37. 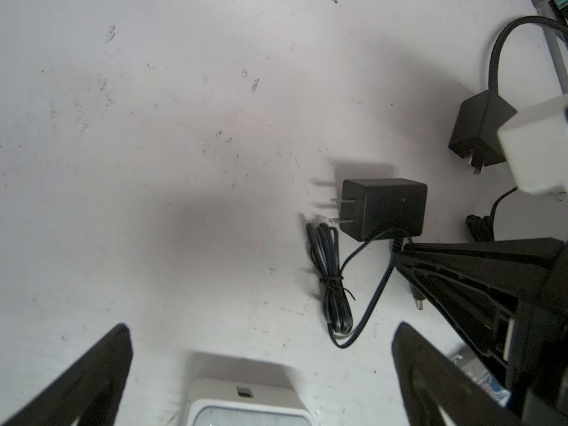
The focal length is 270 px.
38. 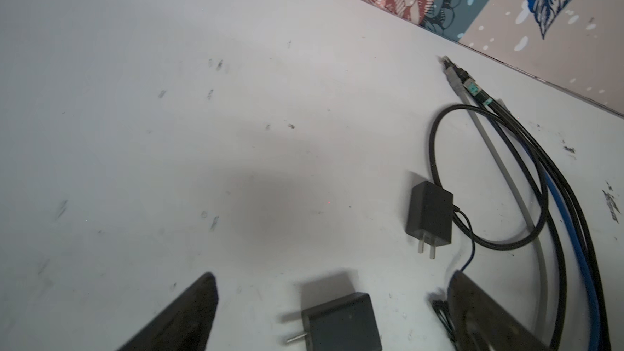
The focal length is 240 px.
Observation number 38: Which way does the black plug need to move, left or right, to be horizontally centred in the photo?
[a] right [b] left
b
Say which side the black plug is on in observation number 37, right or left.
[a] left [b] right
b
